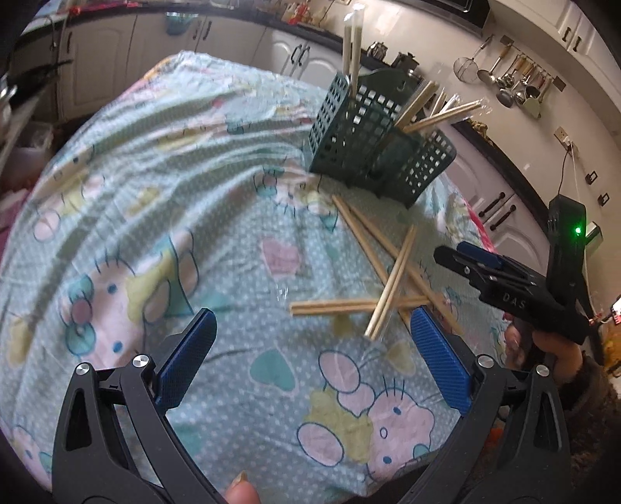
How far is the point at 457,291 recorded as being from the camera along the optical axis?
0.265 meters

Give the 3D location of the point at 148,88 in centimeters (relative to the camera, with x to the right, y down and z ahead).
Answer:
(-26.4, -26.0, 25.8)

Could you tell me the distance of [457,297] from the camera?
25.8cm

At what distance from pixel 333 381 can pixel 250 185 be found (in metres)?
0.178

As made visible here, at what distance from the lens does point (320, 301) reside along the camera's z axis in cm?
17.4

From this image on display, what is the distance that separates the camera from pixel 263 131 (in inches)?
11.37

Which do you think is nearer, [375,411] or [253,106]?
[375,411]

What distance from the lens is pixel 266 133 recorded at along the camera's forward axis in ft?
0.946

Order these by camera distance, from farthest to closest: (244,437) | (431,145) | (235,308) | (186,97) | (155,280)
(186,97) > (431,145) > (235,308) > (155,280) > (244,437)

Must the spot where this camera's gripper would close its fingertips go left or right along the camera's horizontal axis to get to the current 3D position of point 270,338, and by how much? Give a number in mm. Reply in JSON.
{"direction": "left", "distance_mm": 25}

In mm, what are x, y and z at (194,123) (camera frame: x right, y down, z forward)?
(-143, -153, 243)

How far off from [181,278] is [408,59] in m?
1.487

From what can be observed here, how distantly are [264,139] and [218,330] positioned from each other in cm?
23.7

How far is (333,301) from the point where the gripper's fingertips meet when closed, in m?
0.039

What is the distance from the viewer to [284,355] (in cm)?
13.9

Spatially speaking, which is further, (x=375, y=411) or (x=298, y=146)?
(x=298, y=146)

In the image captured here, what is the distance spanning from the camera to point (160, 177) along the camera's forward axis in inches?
6.92

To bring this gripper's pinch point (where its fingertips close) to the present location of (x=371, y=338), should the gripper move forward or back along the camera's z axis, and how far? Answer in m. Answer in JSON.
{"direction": "forward", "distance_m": 0.027}

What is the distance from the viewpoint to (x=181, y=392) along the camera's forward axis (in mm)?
67

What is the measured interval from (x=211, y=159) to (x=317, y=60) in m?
1.089

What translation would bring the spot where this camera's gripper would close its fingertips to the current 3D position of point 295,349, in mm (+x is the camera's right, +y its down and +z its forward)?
(-9, 31, 14)

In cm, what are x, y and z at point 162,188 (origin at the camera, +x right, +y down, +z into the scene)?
(-12.4, -5.0, 17.0)

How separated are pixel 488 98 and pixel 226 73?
1.286 m

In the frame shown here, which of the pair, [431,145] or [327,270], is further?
[431,145]

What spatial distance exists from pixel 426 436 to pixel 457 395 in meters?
0.133

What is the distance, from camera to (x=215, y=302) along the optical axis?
14.0 cm

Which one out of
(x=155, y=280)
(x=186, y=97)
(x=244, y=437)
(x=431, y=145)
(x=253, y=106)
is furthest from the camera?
(x=253, y=106)
